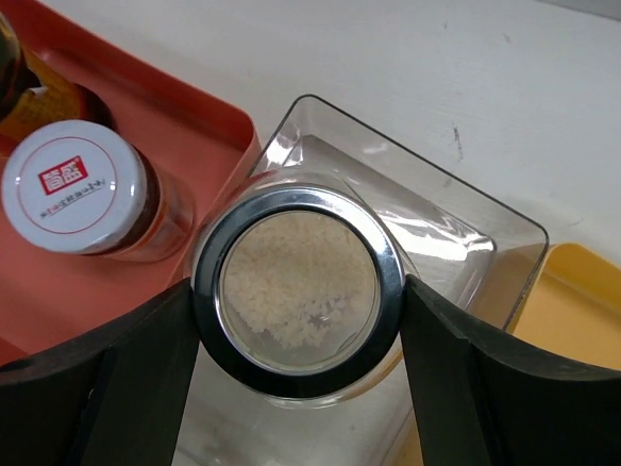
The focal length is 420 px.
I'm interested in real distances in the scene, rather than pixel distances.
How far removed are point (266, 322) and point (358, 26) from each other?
0.246 metres

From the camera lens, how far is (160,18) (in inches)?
11.73

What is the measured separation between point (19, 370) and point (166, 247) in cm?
18.8

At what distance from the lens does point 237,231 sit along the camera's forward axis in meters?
0.133

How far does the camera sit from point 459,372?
0.281ft

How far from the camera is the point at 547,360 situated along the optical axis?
7.5 centimetres

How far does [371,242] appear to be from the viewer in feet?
0.432

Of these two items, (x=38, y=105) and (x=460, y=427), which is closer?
(x=460, y=427)

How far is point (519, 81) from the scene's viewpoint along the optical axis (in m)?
0.293

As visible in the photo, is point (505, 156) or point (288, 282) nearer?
point (288, 282)

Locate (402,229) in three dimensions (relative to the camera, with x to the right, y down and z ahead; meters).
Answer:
(0.061, -0.002, 0.280)

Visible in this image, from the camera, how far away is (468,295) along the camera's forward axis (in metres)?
0.275

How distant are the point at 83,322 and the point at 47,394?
0.778ft

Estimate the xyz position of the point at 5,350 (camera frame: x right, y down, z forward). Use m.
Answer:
(-0.191, 0.074, 0.264)

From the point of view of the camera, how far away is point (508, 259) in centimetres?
26.7

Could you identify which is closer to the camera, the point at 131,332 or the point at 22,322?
the point at 131,332

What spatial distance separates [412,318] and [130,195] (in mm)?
133

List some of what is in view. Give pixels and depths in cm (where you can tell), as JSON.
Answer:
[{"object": "round jar", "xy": [298, 292], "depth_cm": 13.2}, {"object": "clear tray", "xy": [473, 238]}]
